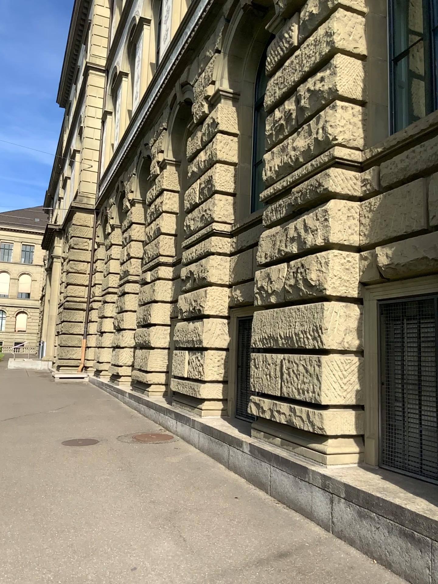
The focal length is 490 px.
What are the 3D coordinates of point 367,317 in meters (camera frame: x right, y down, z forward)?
(1.44, 0.30, 4.68)

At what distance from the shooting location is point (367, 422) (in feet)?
14.9

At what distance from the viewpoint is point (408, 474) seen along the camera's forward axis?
4215 mm

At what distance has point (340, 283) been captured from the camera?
15.1 ft

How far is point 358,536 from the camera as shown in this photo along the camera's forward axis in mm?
3658

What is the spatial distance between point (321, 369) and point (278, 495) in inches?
50.9

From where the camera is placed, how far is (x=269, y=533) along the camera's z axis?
3.95 metres

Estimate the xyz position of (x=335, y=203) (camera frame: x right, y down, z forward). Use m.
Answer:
(1.15, -0.81, 4.78)

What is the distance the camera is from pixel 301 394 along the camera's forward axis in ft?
15.9

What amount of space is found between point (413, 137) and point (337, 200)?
87 cm

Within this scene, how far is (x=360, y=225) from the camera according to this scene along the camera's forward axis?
4684 millimetres

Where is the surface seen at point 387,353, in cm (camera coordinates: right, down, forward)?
(159, 63, 454)

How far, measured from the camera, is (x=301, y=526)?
13.4ft

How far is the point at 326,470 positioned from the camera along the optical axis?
166 inches
